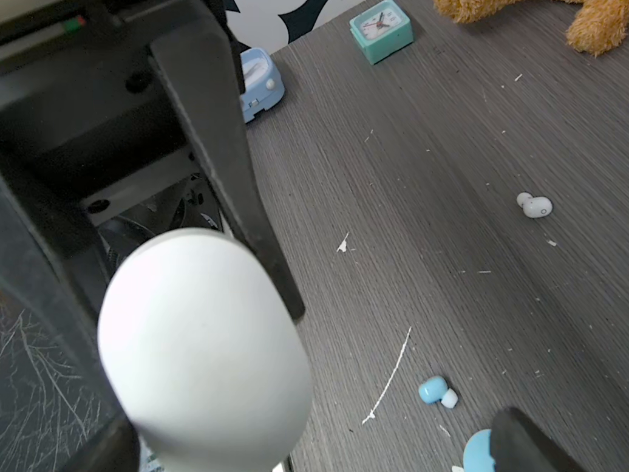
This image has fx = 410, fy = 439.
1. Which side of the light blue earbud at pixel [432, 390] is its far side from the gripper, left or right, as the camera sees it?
right
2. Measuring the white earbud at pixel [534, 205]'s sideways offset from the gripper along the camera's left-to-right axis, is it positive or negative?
positive
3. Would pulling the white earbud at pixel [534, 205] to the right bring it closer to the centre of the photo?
no
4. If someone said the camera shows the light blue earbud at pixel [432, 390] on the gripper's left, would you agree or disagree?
disagree
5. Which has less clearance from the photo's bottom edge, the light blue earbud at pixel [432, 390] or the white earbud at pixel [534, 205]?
the light blue earbud
